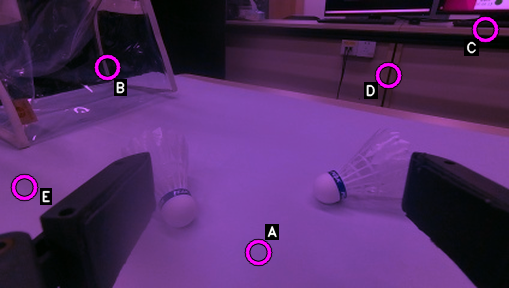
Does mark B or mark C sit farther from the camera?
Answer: mark C
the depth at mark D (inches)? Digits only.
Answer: 50.5
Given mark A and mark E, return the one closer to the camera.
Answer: mark A
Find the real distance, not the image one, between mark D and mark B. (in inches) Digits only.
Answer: 49.9
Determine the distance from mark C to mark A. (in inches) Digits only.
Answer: 53.3
